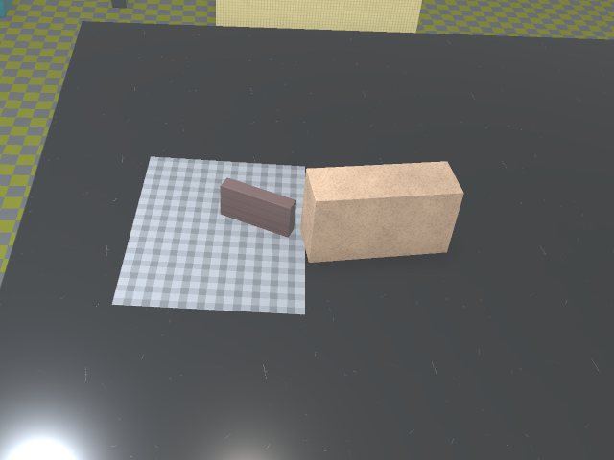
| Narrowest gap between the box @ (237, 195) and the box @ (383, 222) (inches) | 0.4 |
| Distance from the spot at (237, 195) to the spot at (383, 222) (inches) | 9.2 |
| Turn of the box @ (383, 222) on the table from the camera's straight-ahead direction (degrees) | 75 |
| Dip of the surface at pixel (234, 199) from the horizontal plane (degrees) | 90 |
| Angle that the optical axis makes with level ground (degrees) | 42 |
